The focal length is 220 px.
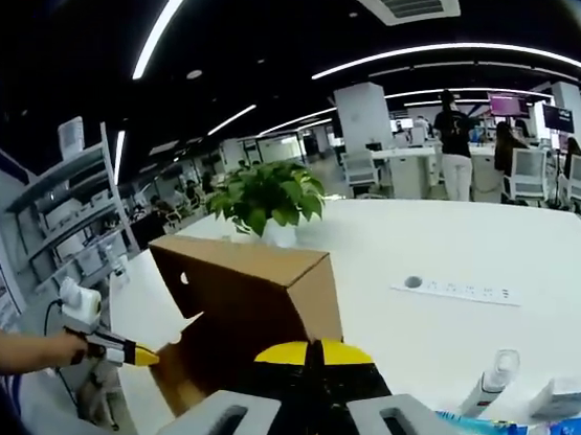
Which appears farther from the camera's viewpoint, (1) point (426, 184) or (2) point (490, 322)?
(1) point (426, 184)

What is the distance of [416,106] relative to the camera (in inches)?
204.95

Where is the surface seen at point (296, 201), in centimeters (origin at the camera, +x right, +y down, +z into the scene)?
(1.8, -4.7, 64.6)

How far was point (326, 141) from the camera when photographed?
5804 millimetres

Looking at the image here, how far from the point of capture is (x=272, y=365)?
0.251 ft

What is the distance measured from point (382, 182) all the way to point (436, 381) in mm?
3411

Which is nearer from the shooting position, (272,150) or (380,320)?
(380,320)

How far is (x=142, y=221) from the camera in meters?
2.260

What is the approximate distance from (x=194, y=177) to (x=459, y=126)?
241.37 inches

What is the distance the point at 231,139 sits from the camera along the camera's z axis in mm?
5994

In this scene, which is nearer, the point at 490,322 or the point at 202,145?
the point at 490,322

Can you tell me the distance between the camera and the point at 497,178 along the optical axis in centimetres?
177.0

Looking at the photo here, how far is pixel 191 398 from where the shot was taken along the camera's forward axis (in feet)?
0.841

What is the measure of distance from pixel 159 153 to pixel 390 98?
686.4 centimetres

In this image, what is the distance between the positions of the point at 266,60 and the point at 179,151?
3.881m

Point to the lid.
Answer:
[241,281]

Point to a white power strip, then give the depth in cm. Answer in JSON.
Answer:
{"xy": [459, 290], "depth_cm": 33.0}

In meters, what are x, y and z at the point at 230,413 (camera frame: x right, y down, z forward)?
(-0.020, 0.058, 0.045)

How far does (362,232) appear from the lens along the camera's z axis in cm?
71.1
